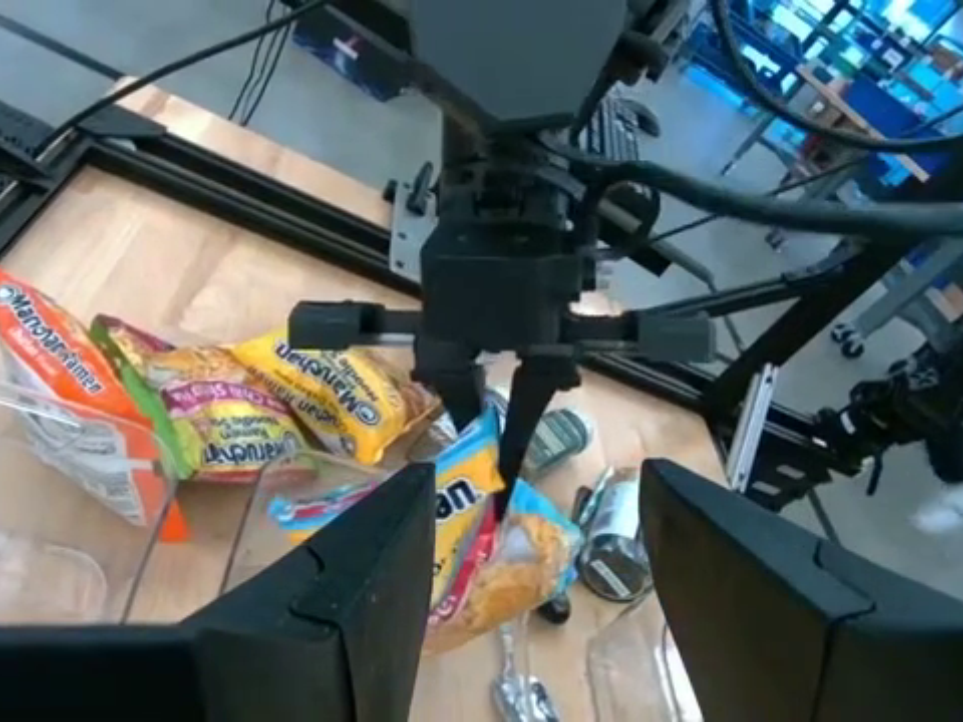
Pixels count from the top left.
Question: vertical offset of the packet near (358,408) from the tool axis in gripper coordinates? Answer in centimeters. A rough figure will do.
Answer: Down 13 centimeters

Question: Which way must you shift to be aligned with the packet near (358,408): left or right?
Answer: Left

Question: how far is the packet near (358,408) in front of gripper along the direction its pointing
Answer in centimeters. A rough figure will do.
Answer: 32 centimeters

